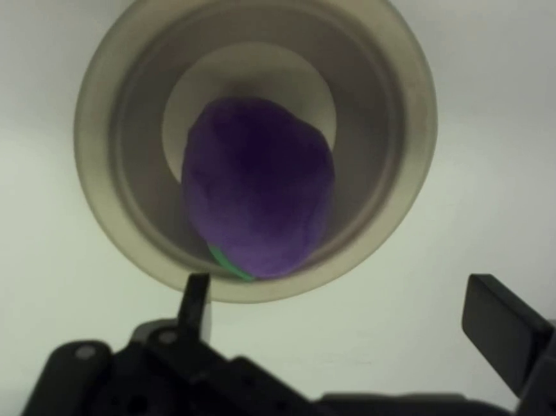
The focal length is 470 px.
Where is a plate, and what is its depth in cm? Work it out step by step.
Position in the image: (417, 129)
Endpoints: (74, 151), (433, 151)
Size in the image = 433 - 74 = 359 px
Real size ≈ 15.9 cm
Depth = focal length * real size / size in the image = 470 * 15.9 / 359 = 20.8 cm
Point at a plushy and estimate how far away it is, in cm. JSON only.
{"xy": [257, 185], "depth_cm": 16.5}
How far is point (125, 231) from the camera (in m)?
0.218
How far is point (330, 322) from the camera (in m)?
0.310
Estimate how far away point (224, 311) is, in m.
0.295
